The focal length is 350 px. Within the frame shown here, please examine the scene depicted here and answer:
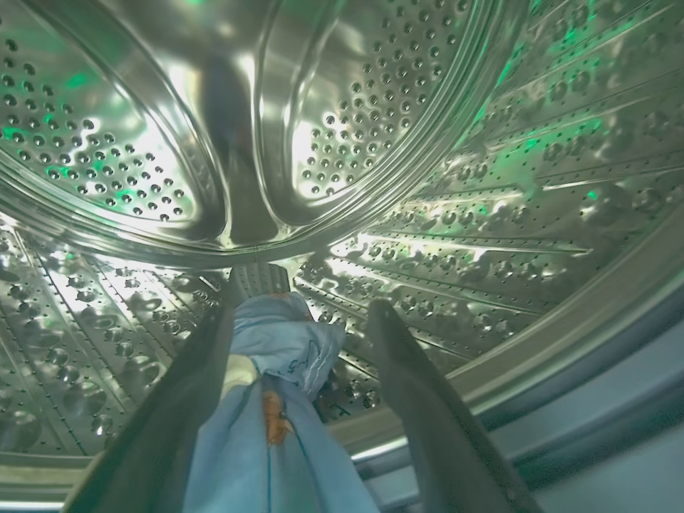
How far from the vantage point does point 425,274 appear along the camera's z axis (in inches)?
12.31

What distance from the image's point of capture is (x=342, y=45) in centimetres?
30.3

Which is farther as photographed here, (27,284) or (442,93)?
(442,93)

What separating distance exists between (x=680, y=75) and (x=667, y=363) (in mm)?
192

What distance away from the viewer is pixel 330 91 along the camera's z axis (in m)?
0.328

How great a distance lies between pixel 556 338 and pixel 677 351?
3.3 centimetres

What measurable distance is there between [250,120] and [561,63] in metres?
0.247

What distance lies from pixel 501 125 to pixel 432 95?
0.078 m

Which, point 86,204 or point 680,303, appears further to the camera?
point 86,204

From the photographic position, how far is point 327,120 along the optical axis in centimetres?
34.7

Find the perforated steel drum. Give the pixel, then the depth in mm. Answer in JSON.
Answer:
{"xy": [68, 142], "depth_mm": 292}

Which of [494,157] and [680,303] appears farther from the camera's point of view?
[494,157]

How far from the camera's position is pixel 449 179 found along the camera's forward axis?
1.137ft

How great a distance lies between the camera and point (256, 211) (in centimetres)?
37.2

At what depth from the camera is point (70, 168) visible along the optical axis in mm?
305

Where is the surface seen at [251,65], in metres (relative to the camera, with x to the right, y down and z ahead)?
(-0.074, -0.157, 0.286)

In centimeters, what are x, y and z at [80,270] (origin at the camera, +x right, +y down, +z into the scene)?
(-24.0, 1.2, 29.6)

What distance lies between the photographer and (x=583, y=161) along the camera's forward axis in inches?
9.68
